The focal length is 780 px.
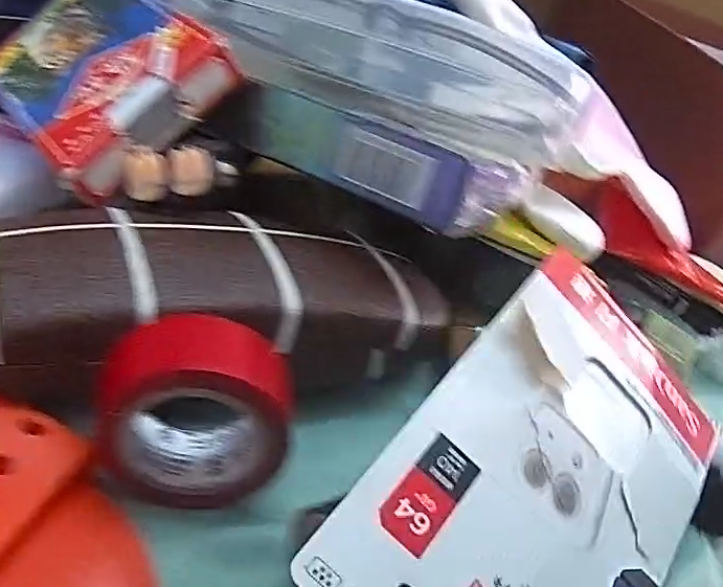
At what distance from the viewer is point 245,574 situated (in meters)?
0.167

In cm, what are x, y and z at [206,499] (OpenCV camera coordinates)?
(-3.7, 4.7, 17.5)

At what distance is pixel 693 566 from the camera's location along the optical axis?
19.7 cm

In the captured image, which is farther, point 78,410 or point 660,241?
point 660,241

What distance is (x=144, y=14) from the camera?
8.79 inches

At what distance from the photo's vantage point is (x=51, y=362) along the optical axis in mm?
169

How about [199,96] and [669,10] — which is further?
[669,10]

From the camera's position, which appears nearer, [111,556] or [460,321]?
[111,556]

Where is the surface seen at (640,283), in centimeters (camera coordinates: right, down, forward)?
(10.8, -0.6, 29.0)

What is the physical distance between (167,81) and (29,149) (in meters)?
0.052

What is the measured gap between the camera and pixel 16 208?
209mm

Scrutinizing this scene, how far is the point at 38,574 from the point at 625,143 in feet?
0.833

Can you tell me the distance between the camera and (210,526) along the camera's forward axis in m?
0.175

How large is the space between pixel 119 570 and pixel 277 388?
0.053 metres

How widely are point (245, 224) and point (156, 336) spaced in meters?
0.060

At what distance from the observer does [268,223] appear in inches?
8.92

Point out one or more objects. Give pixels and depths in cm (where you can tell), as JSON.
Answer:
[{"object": "package", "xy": [521, 515]}, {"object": "brown case", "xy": [176, 295], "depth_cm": 18.2}, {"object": "teal cloth", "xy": [239, 546], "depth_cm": 17.3}, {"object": "red tape roll", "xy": [191, 410]}]

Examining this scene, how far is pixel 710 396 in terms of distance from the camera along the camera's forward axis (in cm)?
28.3
